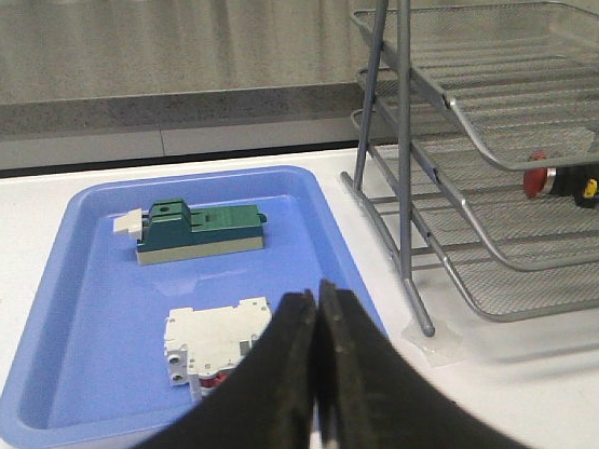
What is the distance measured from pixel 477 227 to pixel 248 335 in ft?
0.58

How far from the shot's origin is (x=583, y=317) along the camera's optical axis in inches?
17.22

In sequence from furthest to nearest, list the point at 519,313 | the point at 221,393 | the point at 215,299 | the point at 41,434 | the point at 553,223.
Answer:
1. the point at 553,223
2. the point at 215,299
3. the point at 519,313
4. the point at 41,434
5. the point at 221,393

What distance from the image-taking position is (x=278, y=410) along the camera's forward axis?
72mm

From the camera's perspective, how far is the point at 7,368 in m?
0.42

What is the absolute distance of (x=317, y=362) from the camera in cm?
10.4

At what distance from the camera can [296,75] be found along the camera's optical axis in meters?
0.71

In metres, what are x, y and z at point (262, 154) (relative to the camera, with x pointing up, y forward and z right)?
(0.096, 0.729, -0.051)

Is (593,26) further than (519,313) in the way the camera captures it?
Yes

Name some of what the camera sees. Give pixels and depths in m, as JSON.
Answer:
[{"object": "rack", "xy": [478, 143], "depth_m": 0.344}, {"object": "button", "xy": [585, 187], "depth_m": 0.492}, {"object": "tray", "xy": [294, 202], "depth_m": 0.610}, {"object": "green block", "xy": [198, 232], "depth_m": 0.513}]

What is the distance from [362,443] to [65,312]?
439 mm

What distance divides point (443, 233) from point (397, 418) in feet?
1.55

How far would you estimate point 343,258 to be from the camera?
0.47 m

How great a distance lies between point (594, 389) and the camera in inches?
14.88

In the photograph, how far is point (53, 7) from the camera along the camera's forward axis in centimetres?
108.3

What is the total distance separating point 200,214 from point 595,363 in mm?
369

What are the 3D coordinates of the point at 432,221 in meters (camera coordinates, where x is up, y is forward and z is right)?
(0.003, 0.541, 0.137)

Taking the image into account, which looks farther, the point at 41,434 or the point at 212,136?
the point at 212,136
